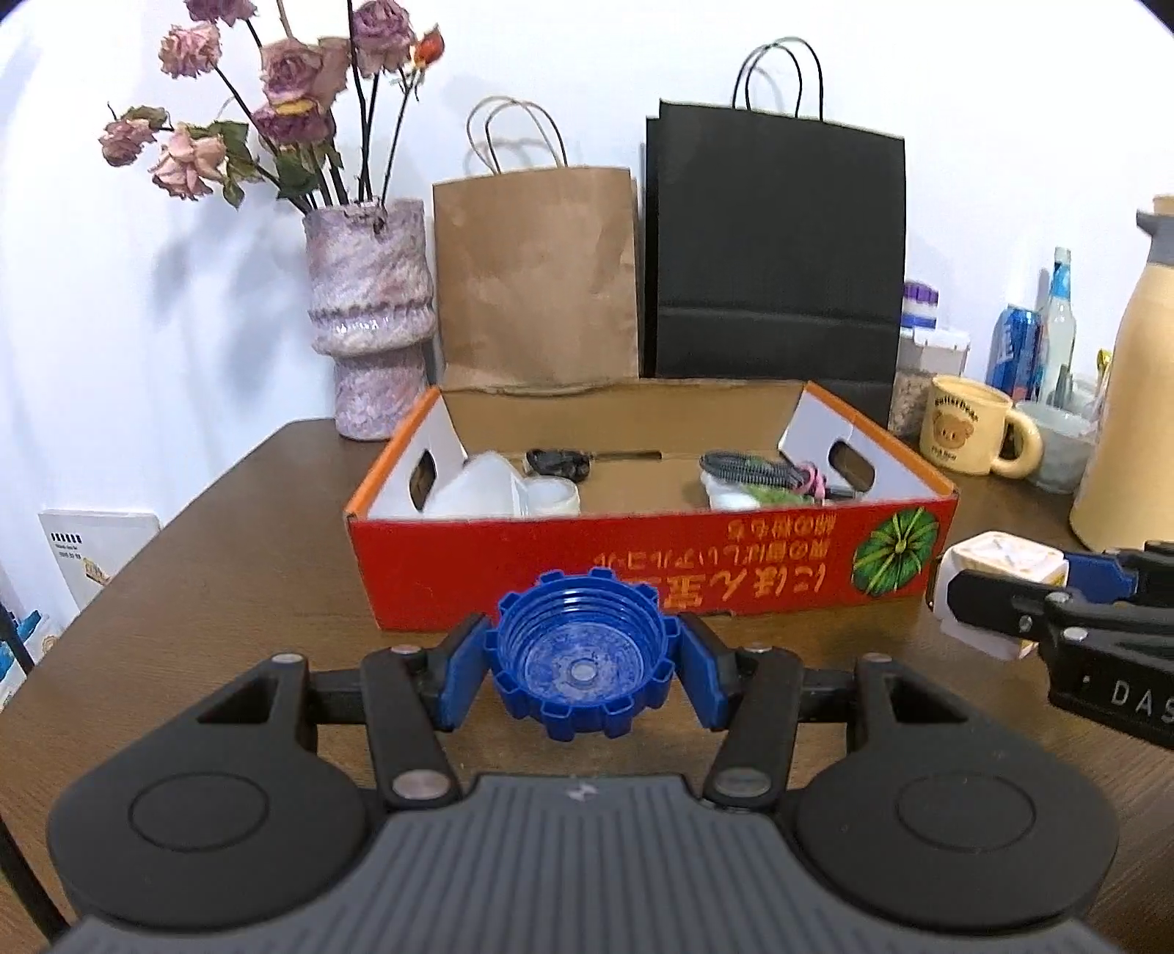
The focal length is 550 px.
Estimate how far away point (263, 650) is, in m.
0.258
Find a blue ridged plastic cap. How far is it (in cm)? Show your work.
Position in the image: (580, 650)
Opposite edges: (487, 660), (675, 648)
Span in pixels = sqrt((675 - 487)^2 + (660 - 648)^2) = 188 px
True span: about 4.8 cm
Depth = focal length * true span / span in pixels = 550 * 4.8 / 188 = 14.0 cm
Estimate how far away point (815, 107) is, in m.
0.475
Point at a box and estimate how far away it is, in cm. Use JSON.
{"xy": [650, 525], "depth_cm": 25.1}
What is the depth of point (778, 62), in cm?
45.3
